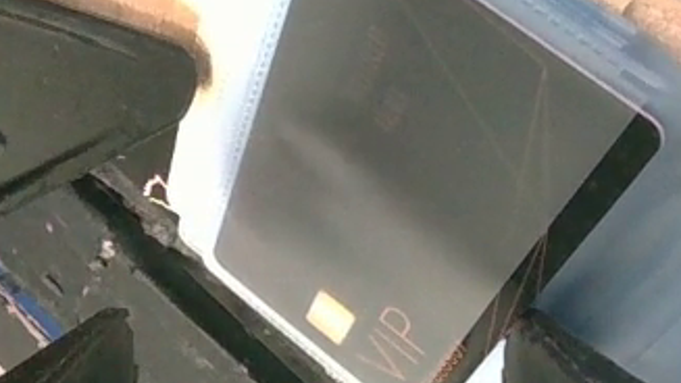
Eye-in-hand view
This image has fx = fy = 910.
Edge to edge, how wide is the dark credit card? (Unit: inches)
2
